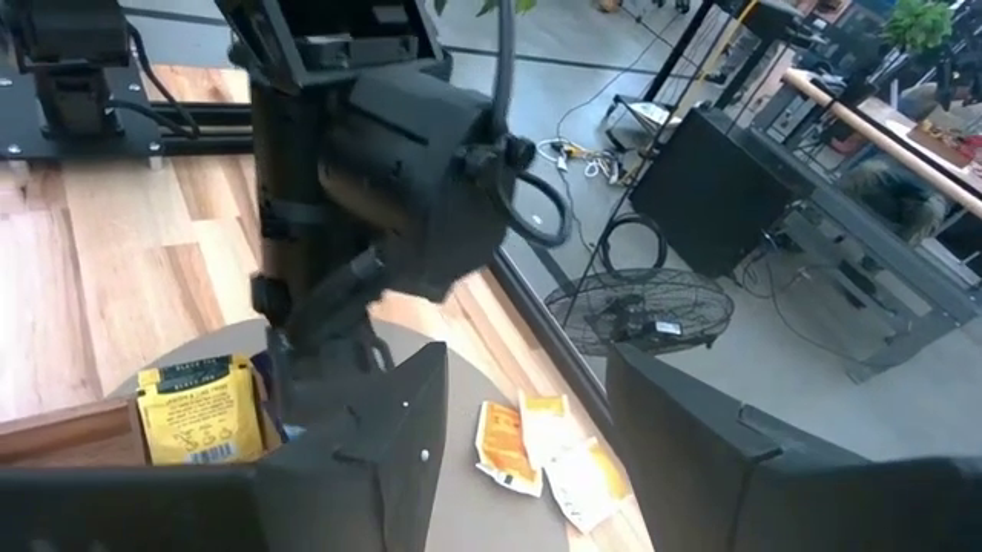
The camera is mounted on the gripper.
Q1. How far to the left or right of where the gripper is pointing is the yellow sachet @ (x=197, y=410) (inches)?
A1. 8.2 in left

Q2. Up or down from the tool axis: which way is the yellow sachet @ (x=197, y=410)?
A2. down

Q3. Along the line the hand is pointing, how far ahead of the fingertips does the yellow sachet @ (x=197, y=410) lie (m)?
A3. 0.186 m

